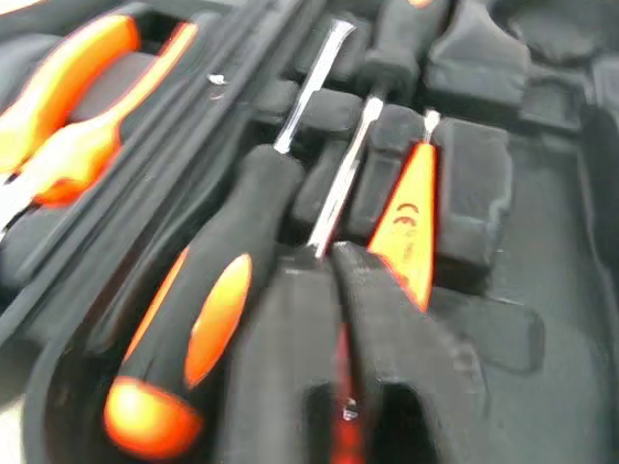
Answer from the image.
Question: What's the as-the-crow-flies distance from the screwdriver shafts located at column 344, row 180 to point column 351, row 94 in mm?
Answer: 40 millimeters.

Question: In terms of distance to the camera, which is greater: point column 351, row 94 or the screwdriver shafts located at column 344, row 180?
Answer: Point column 351, row 94.

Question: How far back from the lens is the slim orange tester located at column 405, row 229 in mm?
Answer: 115 millimeters.

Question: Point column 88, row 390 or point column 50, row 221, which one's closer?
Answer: Point column 88, row 390.

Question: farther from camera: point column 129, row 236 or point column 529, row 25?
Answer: Point column 529, row 25.

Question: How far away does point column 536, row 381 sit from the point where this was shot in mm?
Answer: 108 millimeters.

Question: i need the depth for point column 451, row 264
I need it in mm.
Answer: 117 millimeters.

